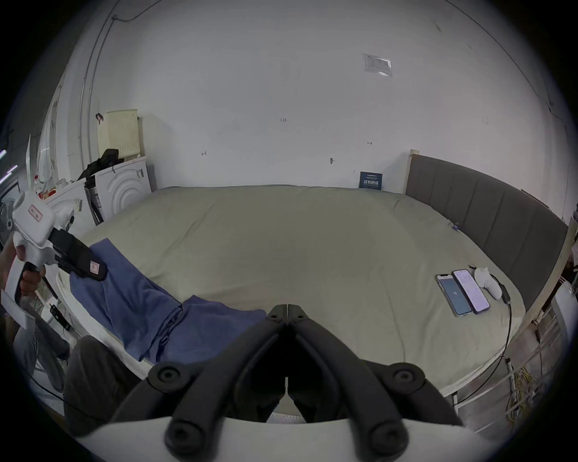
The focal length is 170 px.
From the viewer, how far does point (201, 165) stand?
119.7cm

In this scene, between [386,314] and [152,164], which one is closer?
[386,314]

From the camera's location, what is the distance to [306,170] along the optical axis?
115.9 cm

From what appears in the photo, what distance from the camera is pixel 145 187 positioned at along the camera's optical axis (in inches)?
44.46

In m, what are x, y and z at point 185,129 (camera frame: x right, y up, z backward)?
(-0.832, 0.826, -1.056)

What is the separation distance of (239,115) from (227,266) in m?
1.10

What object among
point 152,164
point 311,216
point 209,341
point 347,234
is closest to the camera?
point 209,341

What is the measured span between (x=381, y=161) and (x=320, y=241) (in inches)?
37.64

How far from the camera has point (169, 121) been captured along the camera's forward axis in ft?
3.33

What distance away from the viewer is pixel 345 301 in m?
0.32

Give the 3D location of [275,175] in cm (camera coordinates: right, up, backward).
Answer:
(-9.9, 40.7, -119.3)

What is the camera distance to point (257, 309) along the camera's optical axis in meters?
0.30

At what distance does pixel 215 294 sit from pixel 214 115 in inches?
49.83

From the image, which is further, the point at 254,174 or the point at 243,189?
the point at 254,174

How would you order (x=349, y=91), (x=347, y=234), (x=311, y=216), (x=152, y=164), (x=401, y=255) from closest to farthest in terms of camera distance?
(x=401, y=255), (x=347, y=234), (x=311, y=216), (x=349, y=91), (x=152, y=164)

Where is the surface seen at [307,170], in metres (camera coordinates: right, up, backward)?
(0.128, 0.430, -1.158)

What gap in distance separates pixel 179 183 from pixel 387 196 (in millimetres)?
1639

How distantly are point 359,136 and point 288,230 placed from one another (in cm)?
92.2

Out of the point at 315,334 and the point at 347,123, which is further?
the point at 347,123

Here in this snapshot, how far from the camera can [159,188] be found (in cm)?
132.3

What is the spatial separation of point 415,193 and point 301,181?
0.80m

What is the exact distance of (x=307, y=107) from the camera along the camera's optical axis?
37.27 inches

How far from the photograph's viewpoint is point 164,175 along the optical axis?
1.26 m
